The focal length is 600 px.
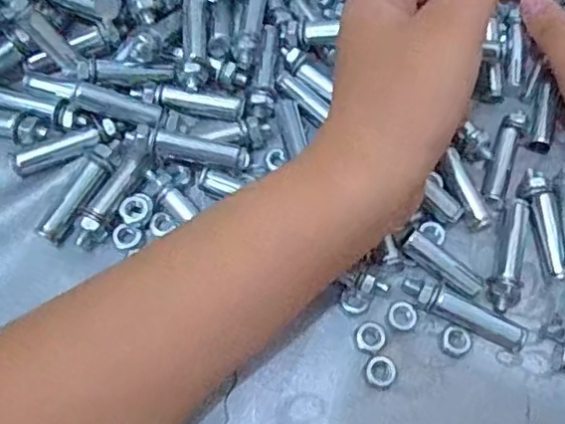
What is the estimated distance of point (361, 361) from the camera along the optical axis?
26.0cm

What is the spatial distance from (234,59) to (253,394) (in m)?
0.162

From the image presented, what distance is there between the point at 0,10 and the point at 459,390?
274mm

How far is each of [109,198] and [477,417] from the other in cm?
18.9

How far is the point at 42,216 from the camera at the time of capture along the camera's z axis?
275 mm

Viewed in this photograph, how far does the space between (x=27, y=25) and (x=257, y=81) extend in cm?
11.2

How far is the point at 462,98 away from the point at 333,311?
108 mm

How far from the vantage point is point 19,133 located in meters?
0.284

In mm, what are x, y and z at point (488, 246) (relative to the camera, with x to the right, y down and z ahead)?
(97, 16, 285)

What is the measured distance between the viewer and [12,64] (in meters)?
0.300

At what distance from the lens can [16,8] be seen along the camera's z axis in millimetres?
283

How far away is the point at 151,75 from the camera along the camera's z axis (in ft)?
0.999

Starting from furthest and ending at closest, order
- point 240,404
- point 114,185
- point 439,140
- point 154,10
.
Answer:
1. point 154,10
2. point 114,185
3. point 240,404
4. point 439,140

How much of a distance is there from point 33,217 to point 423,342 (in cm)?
18.4

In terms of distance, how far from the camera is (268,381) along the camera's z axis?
255mm

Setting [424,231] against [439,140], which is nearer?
[439,140]

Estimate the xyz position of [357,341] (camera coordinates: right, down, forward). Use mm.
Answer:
(33, 56, 263)

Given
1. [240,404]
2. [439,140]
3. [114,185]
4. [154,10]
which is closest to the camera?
[439,140]

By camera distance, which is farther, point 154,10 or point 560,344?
point 154,10

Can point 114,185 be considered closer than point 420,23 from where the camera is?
No

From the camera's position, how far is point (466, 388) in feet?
0.856

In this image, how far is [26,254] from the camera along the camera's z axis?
26.8 centimetres

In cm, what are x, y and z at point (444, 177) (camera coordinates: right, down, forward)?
(7.8, -1.7, 29.3)
